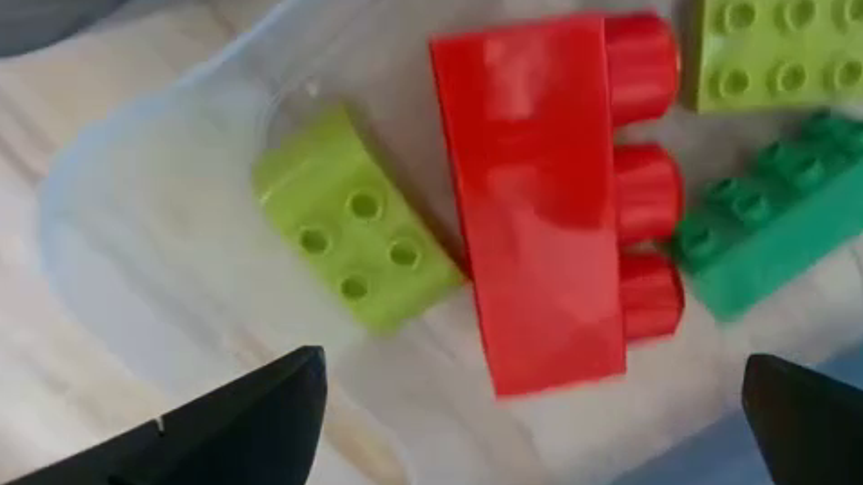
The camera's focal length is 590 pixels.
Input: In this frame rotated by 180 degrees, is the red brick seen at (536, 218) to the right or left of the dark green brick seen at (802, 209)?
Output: right
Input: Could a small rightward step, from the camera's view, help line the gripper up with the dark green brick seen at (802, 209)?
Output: yes
